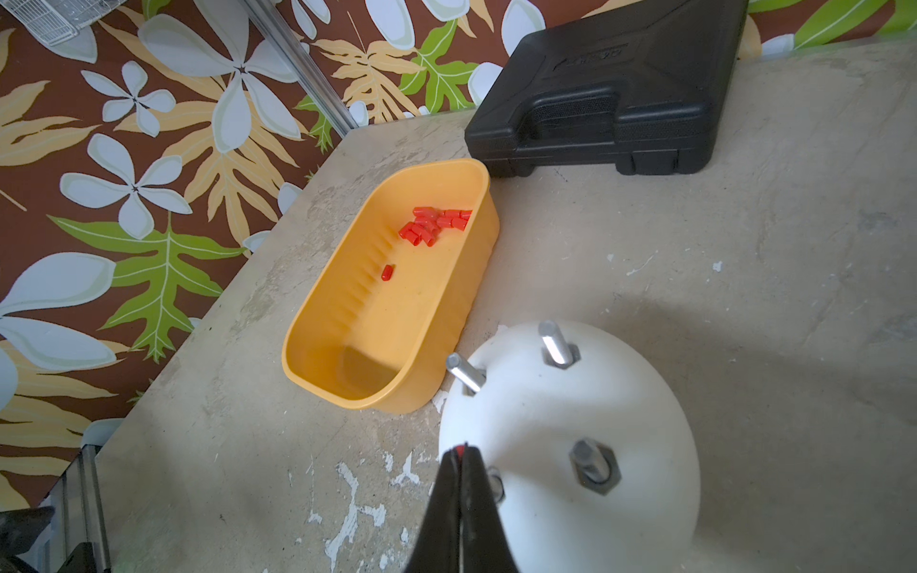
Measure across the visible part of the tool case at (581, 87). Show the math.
True span ≈ 22.7 cm
Edge pixels: (490, 89), (727, 86)
Apparent span = √((727 - 490)² + (89 - 86)²) = 237 px
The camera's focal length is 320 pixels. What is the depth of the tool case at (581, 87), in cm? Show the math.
Distance from the camera = focal length × true span / apparent span = 320 × 22.7 / 237 = 30.6 cm
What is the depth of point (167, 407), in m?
0.48
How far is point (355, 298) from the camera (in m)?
0.37
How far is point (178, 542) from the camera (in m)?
0.33
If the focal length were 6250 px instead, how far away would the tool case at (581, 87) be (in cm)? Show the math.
Distance from the camera = focal length × true span / apparent span = 6250 × 22.7 / 237 = 598.6 cm
